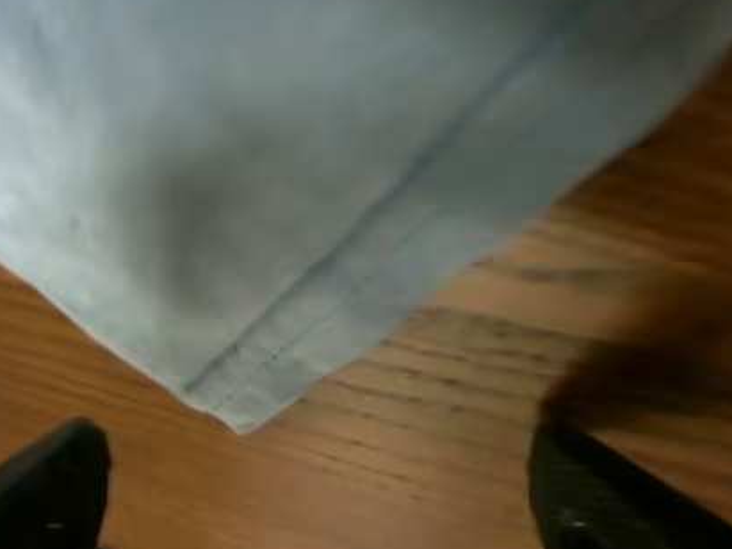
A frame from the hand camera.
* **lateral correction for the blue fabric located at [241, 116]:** Left
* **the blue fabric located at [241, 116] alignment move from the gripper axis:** 1.0 cm left, 5.4 cm up
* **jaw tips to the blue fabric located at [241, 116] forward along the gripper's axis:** 0.6 cm
